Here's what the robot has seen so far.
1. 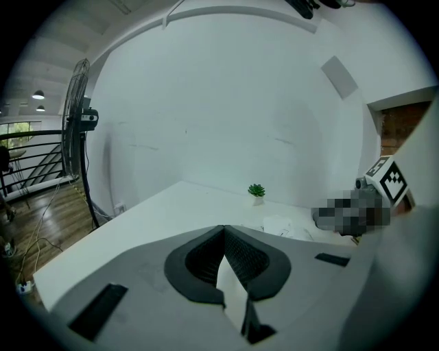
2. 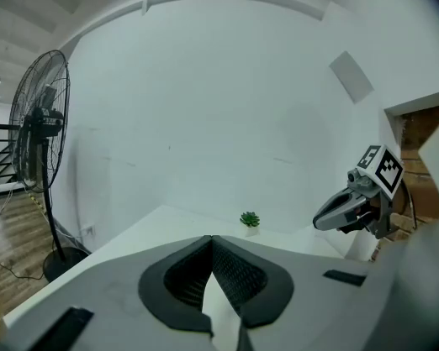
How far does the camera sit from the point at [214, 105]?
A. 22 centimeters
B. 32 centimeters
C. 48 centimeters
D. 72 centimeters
C.

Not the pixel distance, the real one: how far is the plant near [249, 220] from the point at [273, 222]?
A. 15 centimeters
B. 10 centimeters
A.

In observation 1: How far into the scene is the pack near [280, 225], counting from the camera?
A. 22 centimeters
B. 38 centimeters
A.

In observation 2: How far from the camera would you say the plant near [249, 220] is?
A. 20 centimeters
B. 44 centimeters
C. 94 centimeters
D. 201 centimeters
B.

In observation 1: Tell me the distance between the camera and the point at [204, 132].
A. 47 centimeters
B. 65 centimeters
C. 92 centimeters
A.

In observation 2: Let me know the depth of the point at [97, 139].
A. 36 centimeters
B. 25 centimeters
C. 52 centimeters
C.

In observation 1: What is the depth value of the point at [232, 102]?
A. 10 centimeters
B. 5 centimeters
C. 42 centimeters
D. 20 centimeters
C.

